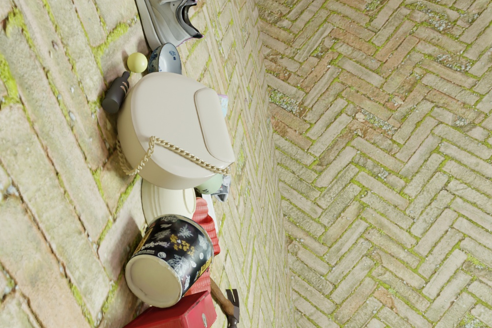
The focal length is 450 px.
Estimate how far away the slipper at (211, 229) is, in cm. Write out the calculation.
Edge pixels: (206, 199), (196, 293)
Real size parallel to the image plane ~ 21.4 cm
Size in pixels = sqrt((206 - 196)**2 + (293 - 199)**2) = 95 px
Distance from the camera = focal length * real size / size in pixels = 450 * 21.4 / 95 = 101.4 cm
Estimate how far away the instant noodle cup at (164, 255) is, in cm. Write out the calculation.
Edge pixels: (197, 224), (134, 295)
Real size parallel to the image plane ~ 16.4 cm
Size in pixels = sqrt((197 - 134)**2 + (295 - 224)**2) = 95 px
Distance from the camera = focal length * real size / size in pixels = 450 * 16.4 / 95 = 77.7 cm
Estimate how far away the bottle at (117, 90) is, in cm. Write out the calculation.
Edge pixels: (126, 71), (107, 113)
Real size parallel to the image plane ~ 8.3 cm
Size in pixels = sqrt((126 - 107)**2 + (113 - 71)**2) = 46 px
Distance from the camera = focal length * real size / size in pixels = 450 * 8.3 / 46 = 81.2 cm
